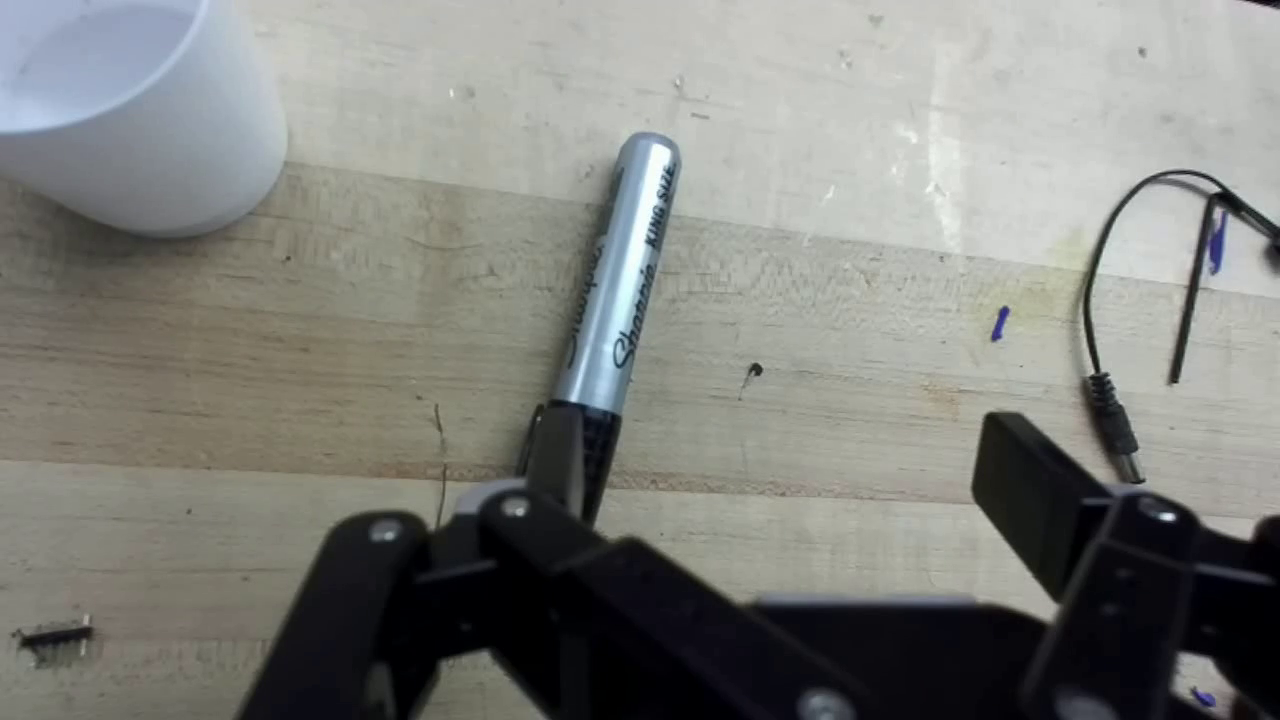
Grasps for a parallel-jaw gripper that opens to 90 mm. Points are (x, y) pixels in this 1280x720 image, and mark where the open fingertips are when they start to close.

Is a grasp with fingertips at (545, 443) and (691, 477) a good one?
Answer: No

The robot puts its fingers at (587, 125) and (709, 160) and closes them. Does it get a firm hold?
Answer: No

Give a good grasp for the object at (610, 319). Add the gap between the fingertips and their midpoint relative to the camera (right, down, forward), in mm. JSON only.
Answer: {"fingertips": [[542, 294], [670, 330]], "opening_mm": 42, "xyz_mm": [-12, -16, 233]}

